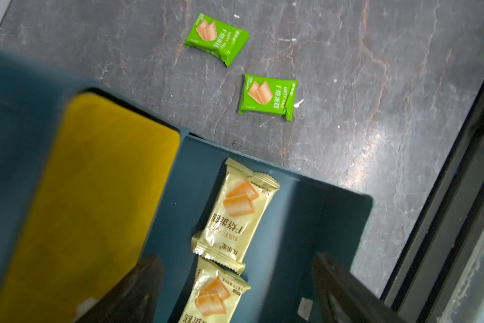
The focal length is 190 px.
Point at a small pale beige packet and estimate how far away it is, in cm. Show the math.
Pixel: (218, 287)
Opposite edges: (192, 290), (237, 304)
Size in pixels = √((237 - 192)² + (304 - 290)²) = 47 px
Actual size ≈ 4.2 cm
Depth = focal length × actual size / size in pixels = 190 × 4.2 / 47 = 17.0 cm
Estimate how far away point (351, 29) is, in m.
0.26
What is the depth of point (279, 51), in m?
0.27
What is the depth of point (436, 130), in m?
0.24
